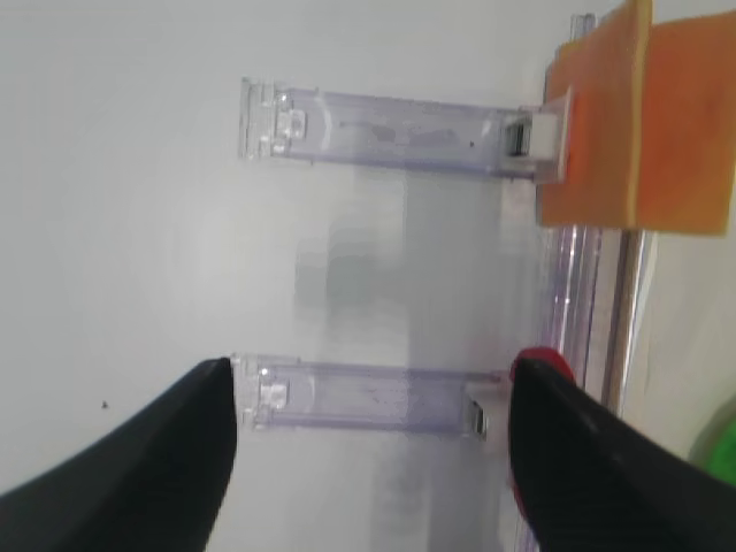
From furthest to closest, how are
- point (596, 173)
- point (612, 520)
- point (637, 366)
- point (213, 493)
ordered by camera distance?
point (637, 366) > point (596, 173) > point (213, 493) > point (612, 520)

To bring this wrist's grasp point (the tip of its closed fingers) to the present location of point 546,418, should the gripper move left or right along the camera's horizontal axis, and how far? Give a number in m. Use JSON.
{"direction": "right", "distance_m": 0.030}

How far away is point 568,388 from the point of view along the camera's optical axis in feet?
0.333

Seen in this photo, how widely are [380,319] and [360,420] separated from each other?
0.183 feet

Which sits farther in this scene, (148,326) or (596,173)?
(148,326)

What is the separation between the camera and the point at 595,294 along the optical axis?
306mm

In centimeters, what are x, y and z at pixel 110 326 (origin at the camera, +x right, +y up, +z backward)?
(-13.3, -3.9, -29.1)

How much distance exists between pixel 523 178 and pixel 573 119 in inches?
2.14

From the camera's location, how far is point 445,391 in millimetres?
305

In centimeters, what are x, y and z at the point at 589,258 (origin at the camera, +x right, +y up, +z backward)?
(11.8, -0.4, -30.4)

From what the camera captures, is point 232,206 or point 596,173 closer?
point 596,173

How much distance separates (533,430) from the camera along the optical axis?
0.346 ft

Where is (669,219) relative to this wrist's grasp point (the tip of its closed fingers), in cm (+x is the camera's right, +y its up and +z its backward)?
(12.1, 4.1, -11.0)

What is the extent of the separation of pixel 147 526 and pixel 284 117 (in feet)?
0.778

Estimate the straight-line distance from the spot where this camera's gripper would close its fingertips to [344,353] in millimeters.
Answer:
181

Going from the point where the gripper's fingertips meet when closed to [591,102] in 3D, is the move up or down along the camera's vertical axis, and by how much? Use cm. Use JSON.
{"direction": "up", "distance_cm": 8.9}

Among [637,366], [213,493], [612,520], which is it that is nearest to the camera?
[612,520]

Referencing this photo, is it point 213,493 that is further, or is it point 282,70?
point 282,70

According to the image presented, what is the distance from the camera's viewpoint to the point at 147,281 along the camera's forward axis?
0.954ft

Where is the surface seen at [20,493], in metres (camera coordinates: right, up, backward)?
(-0.043, -0.030, -0.071)

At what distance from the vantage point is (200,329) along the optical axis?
0.965 feet

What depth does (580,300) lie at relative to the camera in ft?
1.003

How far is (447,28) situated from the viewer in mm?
291

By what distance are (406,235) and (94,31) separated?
0.186 meters

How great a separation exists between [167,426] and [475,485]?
0.857 feet

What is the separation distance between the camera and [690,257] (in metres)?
0.307

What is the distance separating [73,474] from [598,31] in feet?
0.791
